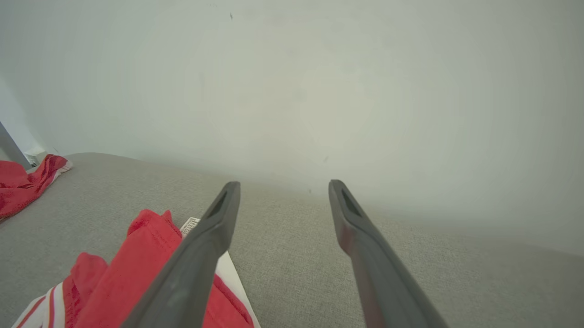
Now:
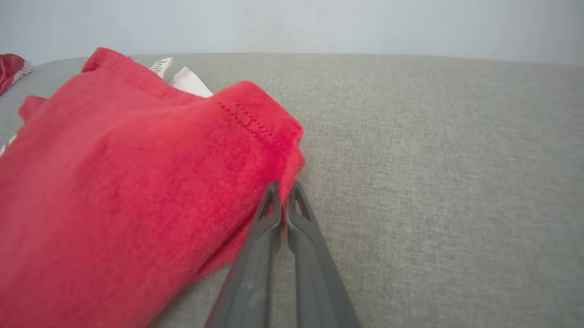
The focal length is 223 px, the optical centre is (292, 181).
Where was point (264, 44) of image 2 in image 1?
[275, 171]
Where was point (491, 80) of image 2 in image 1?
[449, 293]
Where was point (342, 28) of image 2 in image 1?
[340, 175]
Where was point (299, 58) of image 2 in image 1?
[302, 222]
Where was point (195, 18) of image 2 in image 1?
[222, 141]
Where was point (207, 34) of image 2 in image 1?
[229, 153]
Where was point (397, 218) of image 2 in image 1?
out of view
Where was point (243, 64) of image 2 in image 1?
[256, 217]
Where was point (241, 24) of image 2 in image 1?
[259, 153]
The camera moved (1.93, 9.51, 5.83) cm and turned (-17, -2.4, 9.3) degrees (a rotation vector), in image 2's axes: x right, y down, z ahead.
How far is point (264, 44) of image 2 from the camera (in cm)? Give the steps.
In image 1: (275, 171)
Lens distortion: small
With the camera's turn undone = (275, 171) rotated by (17, 2.4, -9.3) degrees = (277, 105)
Parallax in y = 105 - 44 = 61 px
Pixels from centre = 105 - 181 = -76 px
Depth = (focal length * move down - pixels from centre * move ahead) / parallax = (223 * 9.51 - (-76) * 5.83) / 61 = (2120.73 - (-443.08)) / 61 = 2563.81 / 61 = 42.0 cm
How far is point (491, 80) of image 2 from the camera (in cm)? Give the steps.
In image 1: (449, 293)
Lens distortion: too large to triangulate
Estimated depth: about 16.5 cm
